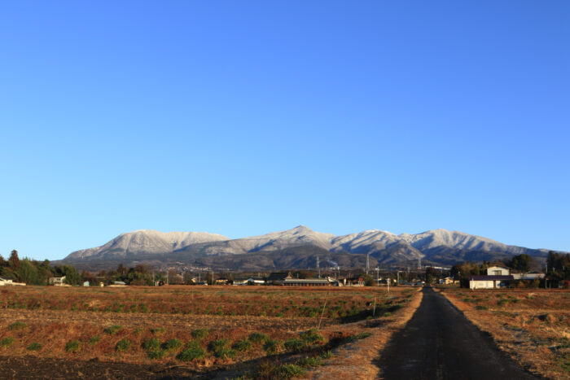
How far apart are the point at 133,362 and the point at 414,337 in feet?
56.6

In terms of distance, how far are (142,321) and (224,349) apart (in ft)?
70.4

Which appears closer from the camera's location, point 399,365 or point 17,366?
point 399,365

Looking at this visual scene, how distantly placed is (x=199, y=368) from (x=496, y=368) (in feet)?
51.0

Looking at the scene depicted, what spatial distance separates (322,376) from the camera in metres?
18.4

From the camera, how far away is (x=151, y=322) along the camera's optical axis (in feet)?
157

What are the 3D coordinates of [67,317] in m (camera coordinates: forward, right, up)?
(52.81, -22.65, -13.30)

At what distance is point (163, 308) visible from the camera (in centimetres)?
6669

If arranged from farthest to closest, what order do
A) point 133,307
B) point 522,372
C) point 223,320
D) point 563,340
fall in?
point 133,307, point 223,320, point 563,340, point 522,372

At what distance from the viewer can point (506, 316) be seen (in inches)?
1919

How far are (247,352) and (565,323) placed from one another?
28.6 m

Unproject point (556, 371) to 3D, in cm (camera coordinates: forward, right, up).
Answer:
(1989, 1064, -711)

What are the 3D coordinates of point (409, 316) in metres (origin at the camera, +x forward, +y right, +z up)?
(46.44, 11.36, -11.62)

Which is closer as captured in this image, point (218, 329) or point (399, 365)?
point (399, 365)

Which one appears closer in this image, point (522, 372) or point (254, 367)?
point (522, 372)

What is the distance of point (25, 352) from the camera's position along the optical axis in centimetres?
3578

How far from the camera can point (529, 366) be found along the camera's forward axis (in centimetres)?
2105

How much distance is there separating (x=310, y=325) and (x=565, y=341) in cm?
2191

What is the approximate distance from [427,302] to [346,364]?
189 feet

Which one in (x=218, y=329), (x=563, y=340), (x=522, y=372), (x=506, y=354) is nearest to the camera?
(x=522, y=372)

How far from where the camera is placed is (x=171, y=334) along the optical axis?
35594 millimetres

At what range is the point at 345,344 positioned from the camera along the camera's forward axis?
89.4 feet

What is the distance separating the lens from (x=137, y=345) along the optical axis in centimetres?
3456
